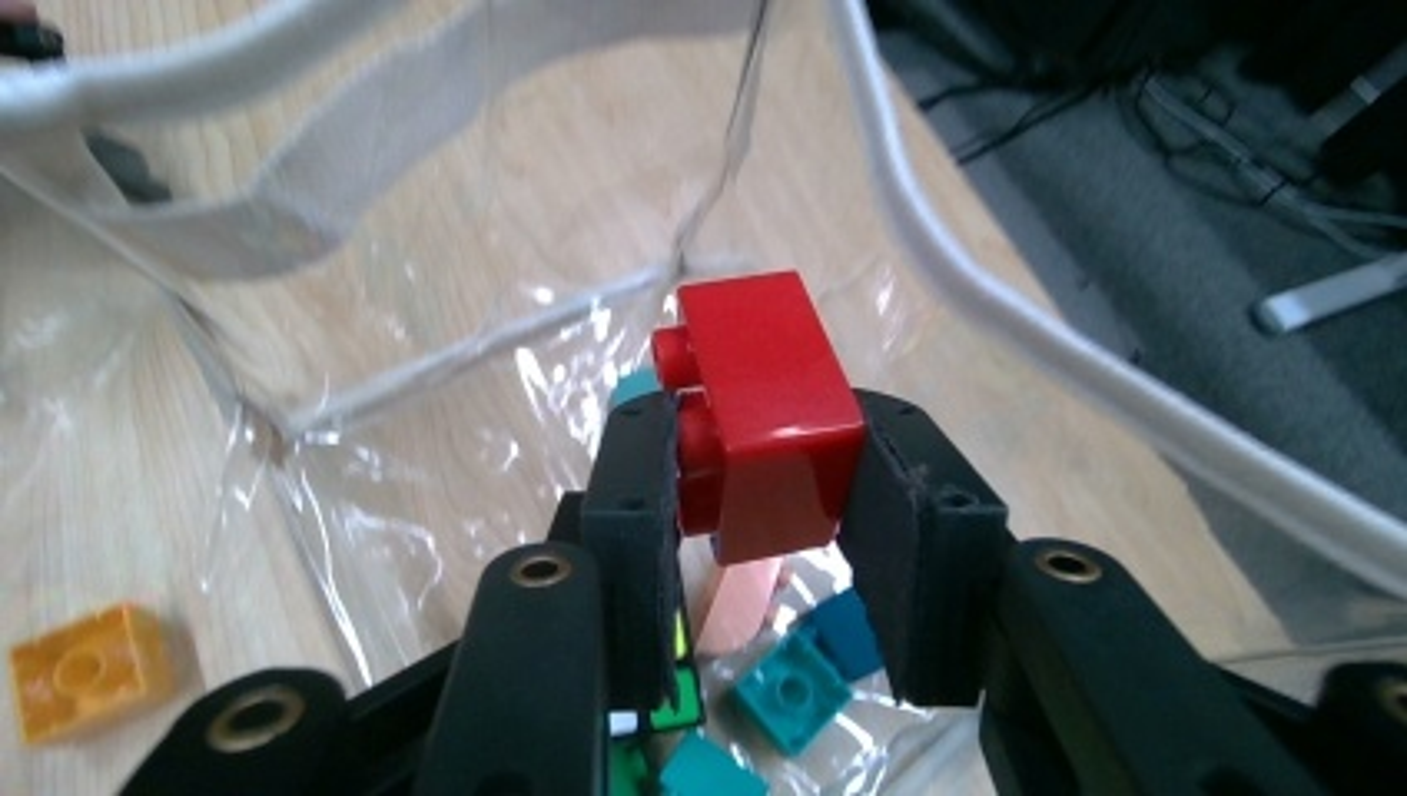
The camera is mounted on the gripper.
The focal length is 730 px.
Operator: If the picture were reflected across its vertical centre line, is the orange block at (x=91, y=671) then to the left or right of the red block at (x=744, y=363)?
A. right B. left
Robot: A
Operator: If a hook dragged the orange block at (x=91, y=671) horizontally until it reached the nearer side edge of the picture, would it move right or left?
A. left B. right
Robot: A
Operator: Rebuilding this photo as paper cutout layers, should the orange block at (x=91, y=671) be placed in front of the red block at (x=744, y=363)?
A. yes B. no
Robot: B
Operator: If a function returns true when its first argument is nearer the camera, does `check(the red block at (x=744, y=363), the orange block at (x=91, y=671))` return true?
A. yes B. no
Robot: A
